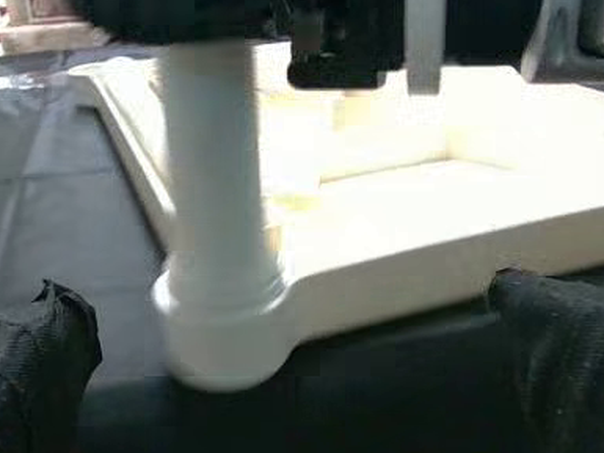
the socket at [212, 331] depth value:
25 cm
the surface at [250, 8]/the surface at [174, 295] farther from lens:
the surface at [174, 295]
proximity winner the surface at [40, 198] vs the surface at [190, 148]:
the surface at [190, 148]
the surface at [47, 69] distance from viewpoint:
88 cm
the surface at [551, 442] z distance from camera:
9 cm
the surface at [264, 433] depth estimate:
26 cm
